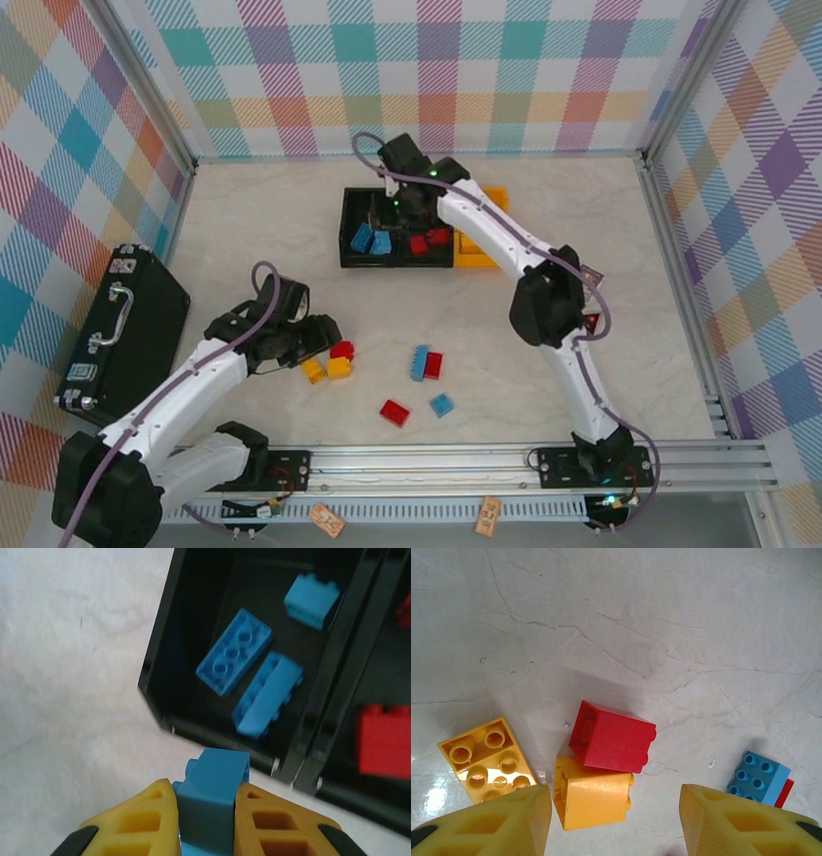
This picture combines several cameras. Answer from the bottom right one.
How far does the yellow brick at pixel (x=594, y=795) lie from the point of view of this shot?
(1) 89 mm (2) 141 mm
(2) 141 mm
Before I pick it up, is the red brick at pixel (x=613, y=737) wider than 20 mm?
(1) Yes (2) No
(1) Yes
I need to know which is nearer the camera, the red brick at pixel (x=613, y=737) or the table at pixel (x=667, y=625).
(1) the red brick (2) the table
(1) the red brick
